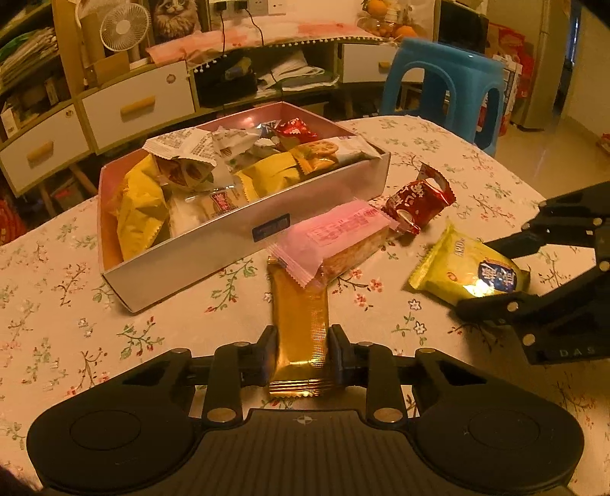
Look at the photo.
The silver-sided pink box seen at (214, 244) has a depth from the camera of 0.192 m.
The z-distance from the camera to the pink wafer packet seen at (336, 237) is 0.186 m.
Of the two, the surface at (374, 356) and the gold snack bar seen at (301, 305), the farther is the gold snack bar seen at (301, 305).
In this image, the depth of the surface at (122, 467) is roughly 0.036 m.
From the lens, the surface at (321, 279) is about 0.179 m away.
